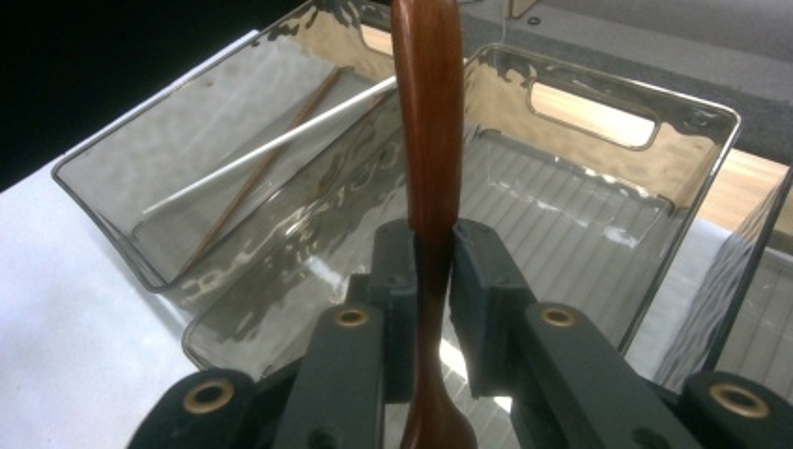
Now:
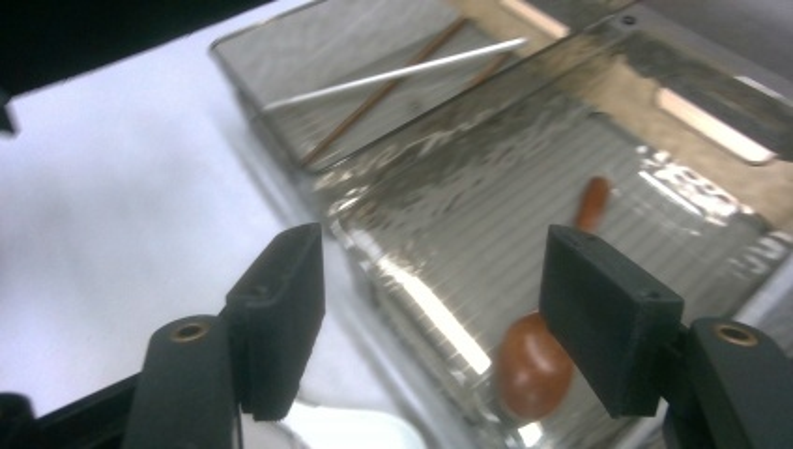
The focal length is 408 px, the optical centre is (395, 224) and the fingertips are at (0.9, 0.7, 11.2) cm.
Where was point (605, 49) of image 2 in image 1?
[467, 64]
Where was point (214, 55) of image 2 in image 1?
[58, 181]
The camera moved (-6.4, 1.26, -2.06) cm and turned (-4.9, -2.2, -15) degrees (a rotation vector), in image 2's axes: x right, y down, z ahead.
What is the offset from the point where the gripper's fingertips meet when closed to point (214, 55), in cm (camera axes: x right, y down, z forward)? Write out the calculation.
Match in image 1: (58, 181)
Lens distortion: small
With the camera's turn undone = (58, 181) rotated by (4.9, 2.2, 15) degrees = (103, 64)
Disparity in x = 103 − 214 = -111 px
Pixels from centre = 103 − 395 = -292 px
Depth = (focal length × move right − pixels from centre × move ahead) ÷ disparity = (408 × (-6.4) − (-292) × (-2.06)) ÷ (-111) = (-2611.2 − 601.52) ÷ (-111) = -3212.72 ÷ (-111) = 28.9 cm
Right of the camera ≈ -13.0 cm
Down from the camera ≈ -12.1 cm
From the fingertips = (right, down, depth) − fingertips = (-13.0, -12.1, 28.9) − (0.9, 0.7, 11.2) = (-13.9, -12.8, 17.7) cm
Would the fingertips close on that exact spot? no
